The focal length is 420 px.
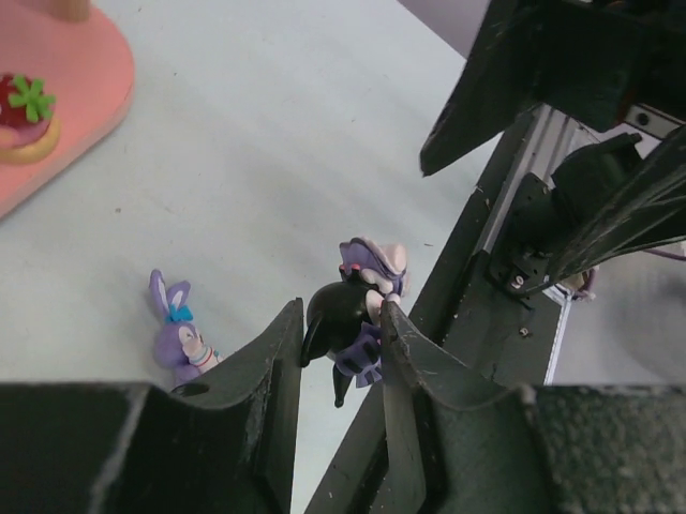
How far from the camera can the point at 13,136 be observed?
10.14 inches

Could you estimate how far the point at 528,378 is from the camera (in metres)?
0.418

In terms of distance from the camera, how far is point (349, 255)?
0.568 feet

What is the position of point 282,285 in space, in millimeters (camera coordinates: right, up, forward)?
(-54, -21, 354)

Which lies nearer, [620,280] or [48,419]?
[48,419]

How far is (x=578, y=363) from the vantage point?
1.507ft

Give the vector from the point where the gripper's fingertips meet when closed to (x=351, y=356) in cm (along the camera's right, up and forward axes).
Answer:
(0.3, -1.8, 0.5)

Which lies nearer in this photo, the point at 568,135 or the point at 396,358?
the point at 396,358

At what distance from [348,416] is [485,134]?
23.4 centimetres

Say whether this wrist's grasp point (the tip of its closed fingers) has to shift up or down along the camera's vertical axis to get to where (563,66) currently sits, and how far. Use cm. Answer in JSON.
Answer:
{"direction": "up", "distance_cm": 10.6}

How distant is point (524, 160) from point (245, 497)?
0.598 m

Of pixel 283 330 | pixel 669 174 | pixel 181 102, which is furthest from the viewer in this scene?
pixel 181 102

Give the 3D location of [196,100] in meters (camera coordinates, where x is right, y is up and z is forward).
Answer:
(-0.142, 0.152, 0.395)

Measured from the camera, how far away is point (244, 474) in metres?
0.062

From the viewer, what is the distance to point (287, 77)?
45.7cm

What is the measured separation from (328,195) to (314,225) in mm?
40

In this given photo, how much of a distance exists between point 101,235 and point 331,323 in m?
0.240

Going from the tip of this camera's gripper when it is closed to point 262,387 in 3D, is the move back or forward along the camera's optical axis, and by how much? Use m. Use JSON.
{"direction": "back", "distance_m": 0.073}

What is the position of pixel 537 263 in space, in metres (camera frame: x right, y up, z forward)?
(0.220, -0.004, 0.481)

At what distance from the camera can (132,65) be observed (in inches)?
13.70

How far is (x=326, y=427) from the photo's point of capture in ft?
1.051

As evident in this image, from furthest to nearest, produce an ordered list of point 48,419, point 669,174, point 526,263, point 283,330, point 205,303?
point 526,263 → point 205,303 → point 669,174 → point 283,330 → point 48,419

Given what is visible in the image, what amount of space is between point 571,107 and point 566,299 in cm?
35.4

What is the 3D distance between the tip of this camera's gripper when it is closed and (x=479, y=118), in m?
0.115

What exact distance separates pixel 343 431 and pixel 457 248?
0.237 meters

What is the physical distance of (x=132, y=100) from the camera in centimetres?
35.2
